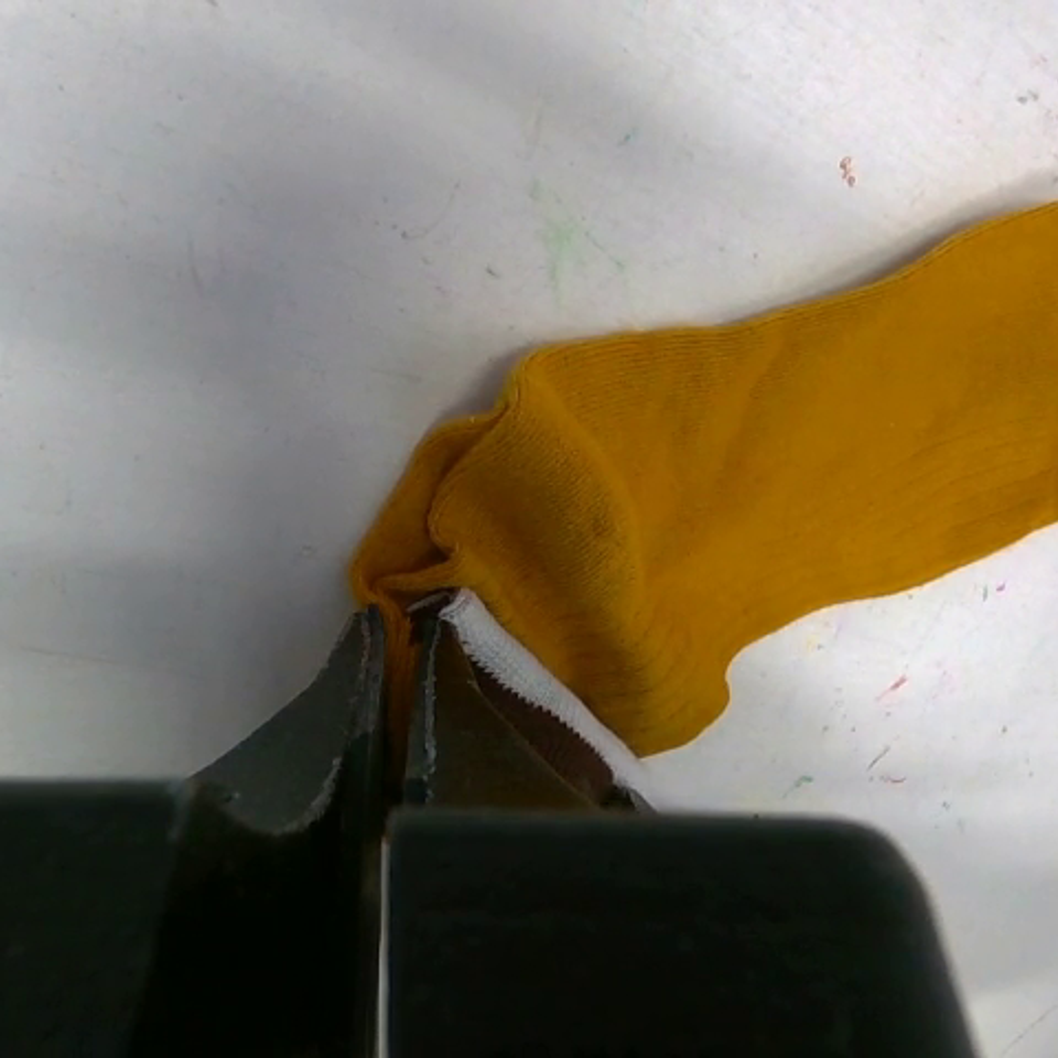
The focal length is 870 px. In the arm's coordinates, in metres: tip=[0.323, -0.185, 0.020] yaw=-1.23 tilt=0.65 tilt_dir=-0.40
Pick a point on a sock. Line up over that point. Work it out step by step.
Sock: pixel (666, 494)
Going straight down, the gripper lands at: (388, 609)
Error right in the picture: about 0.062 m
Error up in the picture: about 0.013 m
Picture right, in the arm's axes = (cos(yaw), sin(yaw)) = (cos(-1.23), sin(-1.23)) = (0.334, -0.942)
Picture up, in the arm's axes = (-sin(yaw), cos(yaw)) = (0.942, 0.334)
Move = error right * picture right + error up * picture up = 0.062 * (0.334, -0.942) + 0.013 * (0.942, 0.334) = (0.033, -0.054) m
New position = tip + move = (0.323, -0.185) + (0.033, -0.054) = (0.356, -0.239) m
Distance to move = sqrt(0.033^2 + (-0.054)^2) = 0.063 m
Lined up before moving (within 0.02 m)? 0.063 >= 0.02, so no
